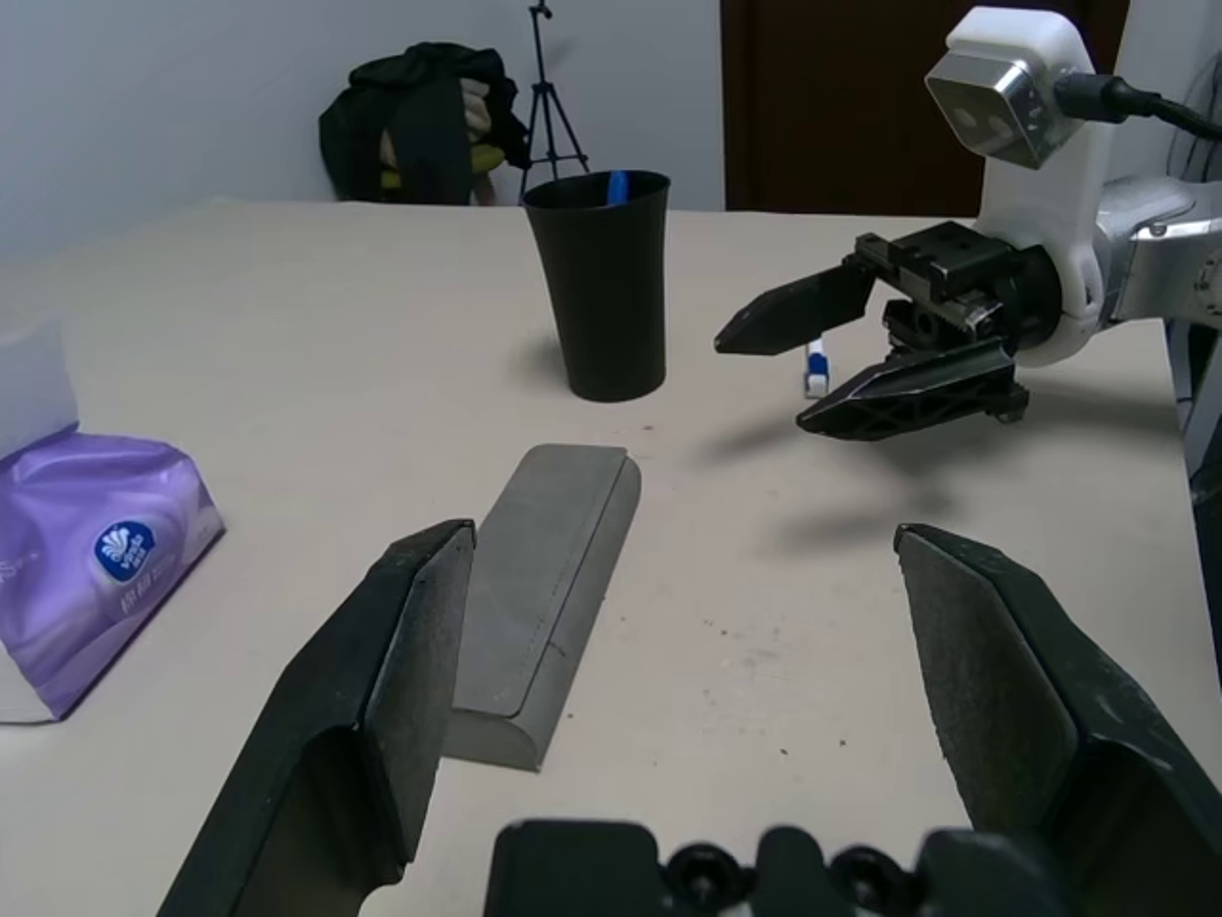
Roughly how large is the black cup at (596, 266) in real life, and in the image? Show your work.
Real size ≈ 13.1 cm
Edges: (596, 174), (596, 400)
Apparent size = 400 - 174 = 226 px
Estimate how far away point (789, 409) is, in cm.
40.6
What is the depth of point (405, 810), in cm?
8.2
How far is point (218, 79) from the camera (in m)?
1.509
